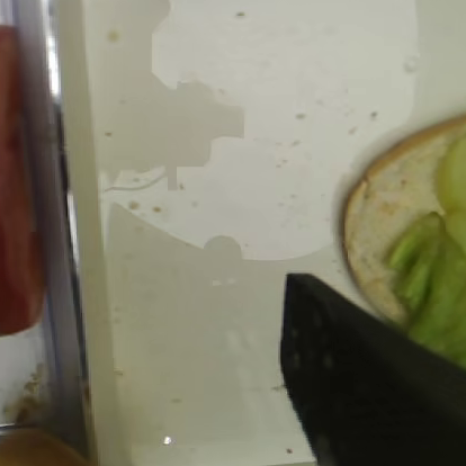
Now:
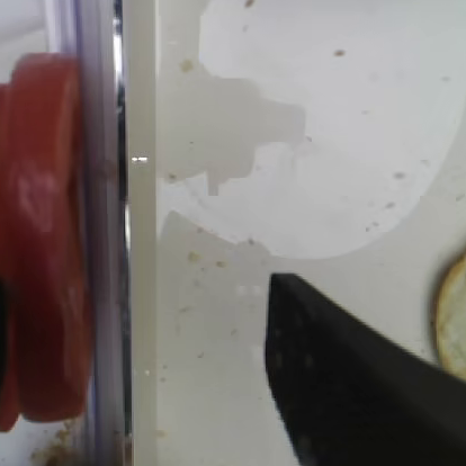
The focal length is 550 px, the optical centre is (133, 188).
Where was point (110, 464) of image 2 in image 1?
[78, 408]
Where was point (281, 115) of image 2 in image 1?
[194, 72]
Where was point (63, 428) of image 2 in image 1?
[31, 379]
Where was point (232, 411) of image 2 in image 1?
[182, 345]
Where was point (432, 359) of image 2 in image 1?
[348, 279]
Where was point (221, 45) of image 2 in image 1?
[136, 15]
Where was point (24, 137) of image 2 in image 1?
out of view
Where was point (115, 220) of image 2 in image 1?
[60, 177]
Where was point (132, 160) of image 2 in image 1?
[70, 122]
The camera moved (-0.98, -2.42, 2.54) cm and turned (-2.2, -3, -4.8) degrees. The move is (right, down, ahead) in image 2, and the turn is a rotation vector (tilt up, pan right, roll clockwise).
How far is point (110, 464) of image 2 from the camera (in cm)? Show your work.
Same point in image 1: (78, 408)
Lens distortion: small
Without the rotation = (78, 408) rotated by (2.2, 3, 4.8) degrees = (91, 379)
Shift in y = 379 - 464 = -85 px
Pixels from centre = 379 - 188 = 191 px
Depth = (focal length * move down - pixels from centre * move ahead) / shift = (550 * (-2.42) - 191 * 2.54) / (-85) = (-1331 - 485.14) / (-85) = -1816.14 / (-85) = 21.4 cm
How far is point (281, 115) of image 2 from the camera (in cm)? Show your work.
Same point in image 1: (194, 72)
Lens distortion: small
Without the rotation = (194, 72) rotated by (2.2, 3, 4.8) degrees = (235, 56)
Shift in y = 56 - 115 = -59 px
Pixels from centre = 56 - 188 = -132 px
Depth = (focal length * move down - pixels from centre * move ahead) / shift = (550 * (-2.42) - (-132) * 2.54) / (-59) = (-1331 - (-335.28)) / (-59) = -995.72 / (-59) = 16.9 cm
